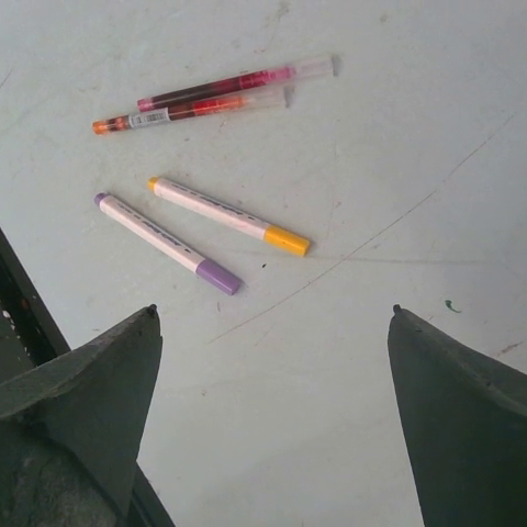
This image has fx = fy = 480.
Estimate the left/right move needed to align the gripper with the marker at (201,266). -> Roughly 5.2 centimeters to the left for the marker at (201,266).
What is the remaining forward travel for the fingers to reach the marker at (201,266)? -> About 12.6 centimeters.
